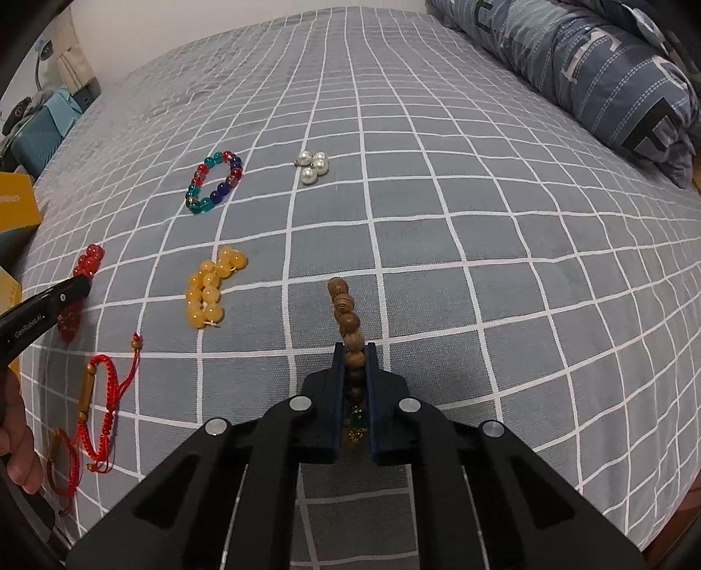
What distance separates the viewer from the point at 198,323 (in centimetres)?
12.6

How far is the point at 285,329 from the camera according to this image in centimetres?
12.8

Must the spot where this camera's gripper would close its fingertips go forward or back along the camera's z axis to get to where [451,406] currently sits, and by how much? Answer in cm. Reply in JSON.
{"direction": "back", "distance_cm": 1.9}

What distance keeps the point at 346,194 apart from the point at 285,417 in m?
0.145

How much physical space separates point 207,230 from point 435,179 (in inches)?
6.47

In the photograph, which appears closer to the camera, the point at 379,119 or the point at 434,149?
the point at 434,149

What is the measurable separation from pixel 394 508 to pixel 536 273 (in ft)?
0.497

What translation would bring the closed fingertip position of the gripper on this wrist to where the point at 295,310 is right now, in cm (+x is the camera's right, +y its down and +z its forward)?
(-3.3, -2.4, 0.4)

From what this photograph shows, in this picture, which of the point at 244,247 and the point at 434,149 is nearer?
the point at 244,247

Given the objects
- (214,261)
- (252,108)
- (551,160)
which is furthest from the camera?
(252,108)

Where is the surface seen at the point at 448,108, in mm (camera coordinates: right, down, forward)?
(105, -205, 252)

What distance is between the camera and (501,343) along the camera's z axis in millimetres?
123

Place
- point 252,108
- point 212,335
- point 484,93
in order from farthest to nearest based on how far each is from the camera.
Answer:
point 484,93 → point 252,108 → point 212,335

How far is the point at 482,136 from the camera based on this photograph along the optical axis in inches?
8.57

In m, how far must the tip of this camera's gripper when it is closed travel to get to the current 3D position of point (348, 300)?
0.040

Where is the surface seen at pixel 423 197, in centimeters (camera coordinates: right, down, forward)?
(4.4, -5.9, 17.0)

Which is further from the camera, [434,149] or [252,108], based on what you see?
[252,108]

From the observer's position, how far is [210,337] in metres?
0.125

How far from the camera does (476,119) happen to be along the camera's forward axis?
0.784 ft

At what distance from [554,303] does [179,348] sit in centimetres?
21.7

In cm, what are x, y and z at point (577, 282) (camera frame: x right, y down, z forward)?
(14.7, -0.3, 13.7)

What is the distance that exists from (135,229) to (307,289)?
17.3 centimetres

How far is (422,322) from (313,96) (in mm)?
313

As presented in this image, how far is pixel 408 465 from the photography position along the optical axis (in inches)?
3.87

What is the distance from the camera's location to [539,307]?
13.1 centimetres

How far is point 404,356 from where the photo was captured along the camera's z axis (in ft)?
0.401

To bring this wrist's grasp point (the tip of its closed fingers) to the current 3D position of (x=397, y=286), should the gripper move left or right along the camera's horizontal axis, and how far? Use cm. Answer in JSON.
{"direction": "right", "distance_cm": 1.9}
